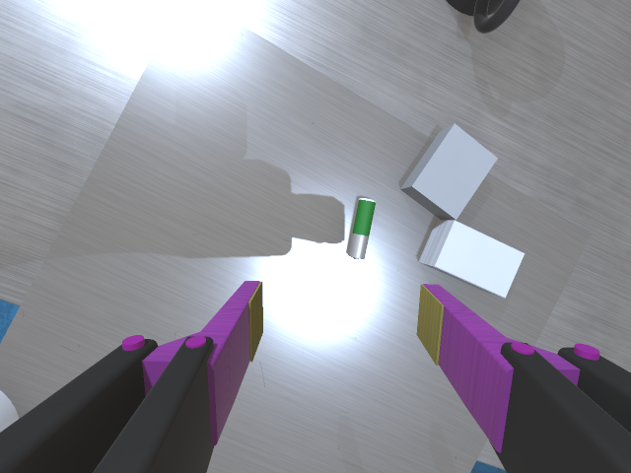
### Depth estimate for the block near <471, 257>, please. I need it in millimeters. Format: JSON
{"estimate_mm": 241}

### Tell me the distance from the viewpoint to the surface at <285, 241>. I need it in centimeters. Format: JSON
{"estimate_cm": 25.2}

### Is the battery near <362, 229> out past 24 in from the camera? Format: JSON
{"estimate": false}

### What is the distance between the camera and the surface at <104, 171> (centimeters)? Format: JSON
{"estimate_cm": 23.3}

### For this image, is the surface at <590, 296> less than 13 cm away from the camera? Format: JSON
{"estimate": false}

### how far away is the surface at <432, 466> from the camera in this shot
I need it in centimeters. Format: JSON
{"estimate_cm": 27.9}

